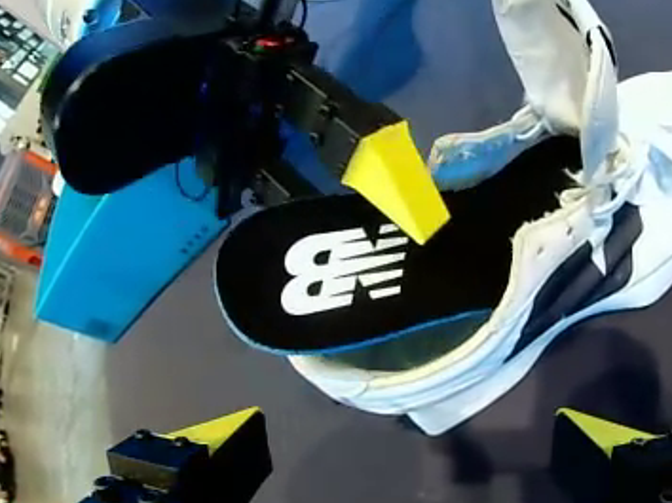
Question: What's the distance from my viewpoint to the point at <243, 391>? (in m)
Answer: About 0.34 m.

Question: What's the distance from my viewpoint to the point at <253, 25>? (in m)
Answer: About 0.14 m.

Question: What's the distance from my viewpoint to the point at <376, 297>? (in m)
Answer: About 0.13 m.

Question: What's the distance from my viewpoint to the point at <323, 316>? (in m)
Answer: About 0.12 m.

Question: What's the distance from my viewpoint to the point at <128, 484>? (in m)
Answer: About 0.06 m.

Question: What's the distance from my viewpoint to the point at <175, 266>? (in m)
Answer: About 0.47 m.

